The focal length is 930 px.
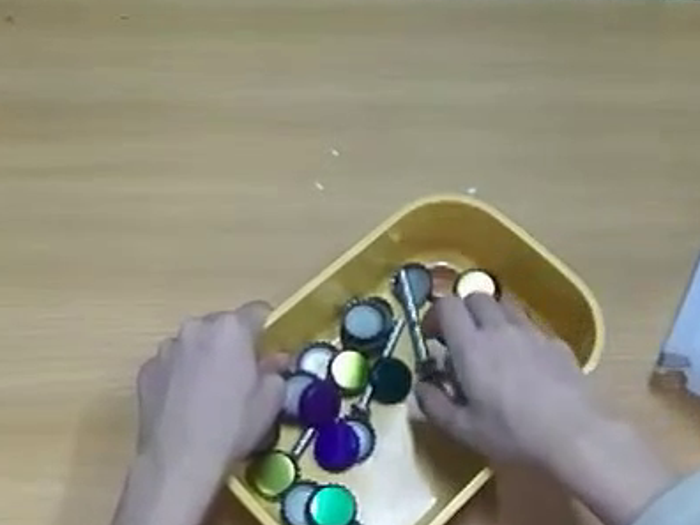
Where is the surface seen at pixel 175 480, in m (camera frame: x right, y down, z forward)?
(-0.089, 0.112, 0.488)

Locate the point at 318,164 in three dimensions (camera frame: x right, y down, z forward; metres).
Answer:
(-0.023, -0.075, 0.715)

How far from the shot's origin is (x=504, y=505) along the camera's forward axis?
580 millimetres

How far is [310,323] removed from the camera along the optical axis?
2.050 feet

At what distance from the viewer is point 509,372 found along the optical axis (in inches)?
20.10

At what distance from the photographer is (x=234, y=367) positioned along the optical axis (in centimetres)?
53.2

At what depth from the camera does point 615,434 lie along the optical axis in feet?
1.566

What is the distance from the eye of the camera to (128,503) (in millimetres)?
496

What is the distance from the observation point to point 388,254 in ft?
2.083

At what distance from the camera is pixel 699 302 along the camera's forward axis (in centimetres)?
61.4

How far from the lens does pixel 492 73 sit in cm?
75.6

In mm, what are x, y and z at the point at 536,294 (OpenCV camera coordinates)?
(126, 21, 619)
